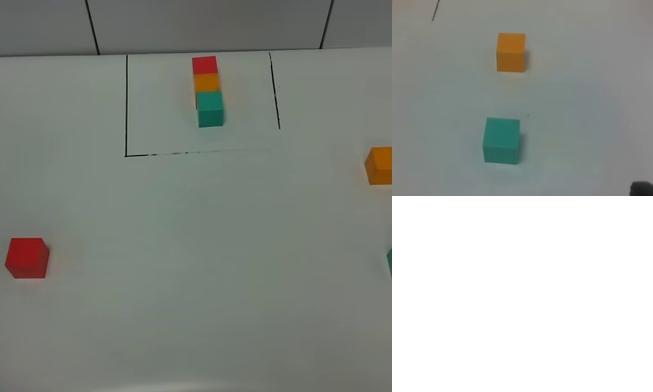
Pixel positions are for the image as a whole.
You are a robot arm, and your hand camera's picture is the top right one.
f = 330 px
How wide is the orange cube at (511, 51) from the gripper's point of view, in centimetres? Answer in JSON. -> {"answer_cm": 3.9}
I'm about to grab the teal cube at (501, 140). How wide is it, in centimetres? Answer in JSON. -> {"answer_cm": 4.1}
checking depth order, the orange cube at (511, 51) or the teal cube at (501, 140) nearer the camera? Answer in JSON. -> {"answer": "teal cube"}
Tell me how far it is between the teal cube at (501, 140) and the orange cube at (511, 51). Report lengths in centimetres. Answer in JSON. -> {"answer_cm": 14.7}
